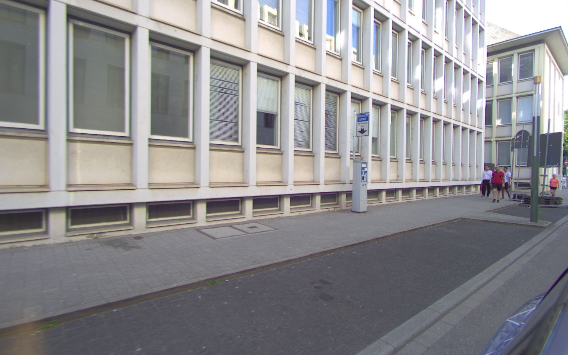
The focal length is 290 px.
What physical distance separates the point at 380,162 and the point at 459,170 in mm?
7915

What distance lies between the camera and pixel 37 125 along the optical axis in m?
4.90

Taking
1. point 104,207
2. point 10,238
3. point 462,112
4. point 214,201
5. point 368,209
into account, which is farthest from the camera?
point 462,112

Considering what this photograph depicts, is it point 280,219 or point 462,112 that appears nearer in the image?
point 280,219

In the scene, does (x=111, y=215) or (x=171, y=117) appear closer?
(x=111, y=215)

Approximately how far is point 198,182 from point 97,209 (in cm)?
198

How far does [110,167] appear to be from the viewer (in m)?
5.56

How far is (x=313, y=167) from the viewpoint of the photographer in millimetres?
9132

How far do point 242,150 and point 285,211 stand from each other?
210 cm

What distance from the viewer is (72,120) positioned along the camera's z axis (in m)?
5.21

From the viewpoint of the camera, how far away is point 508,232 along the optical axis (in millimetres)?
7475

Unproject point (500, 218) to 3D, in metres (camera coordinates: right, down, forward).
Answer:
(6.83, 1.34, 9.10)

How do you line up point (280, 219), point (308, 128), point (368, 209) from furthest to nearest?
point (368, 209)
point (308, 128)
point (280, 219)

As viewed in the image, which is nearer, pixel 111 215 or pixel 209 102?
pixel 111 215

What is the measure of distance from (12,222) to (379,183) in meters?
10.3

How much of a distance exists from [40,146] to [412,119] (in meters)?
13.2

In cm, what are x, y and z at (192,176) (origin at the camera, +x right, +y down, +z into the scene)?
(-198, 5, 662)

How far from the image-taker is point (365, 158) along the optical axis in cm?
1079

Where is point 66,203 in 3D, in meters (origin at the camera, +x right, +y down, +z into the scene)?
(-3.60, 0.47, 4.94)

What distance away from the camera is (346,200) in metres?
10.3

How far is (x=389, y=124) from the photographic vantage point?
452 inches

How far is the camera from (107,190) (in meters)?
5.34

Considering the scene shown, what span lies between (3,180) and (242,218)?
14.7ft
